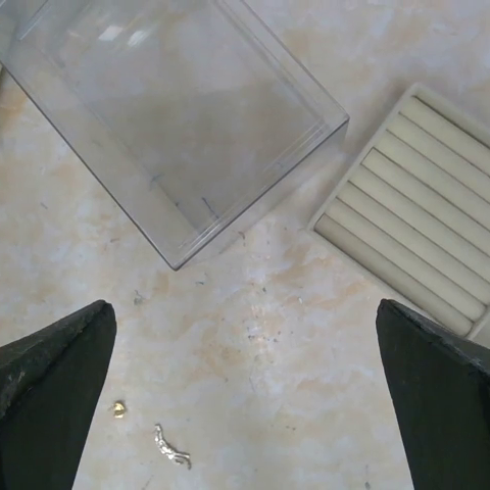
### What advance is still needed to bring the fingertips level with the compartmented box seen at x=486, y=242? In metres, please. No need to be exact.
0.13 metres

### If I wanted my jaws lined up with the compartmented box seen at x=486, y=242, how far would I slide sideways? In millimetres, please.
right by 172 millimetres

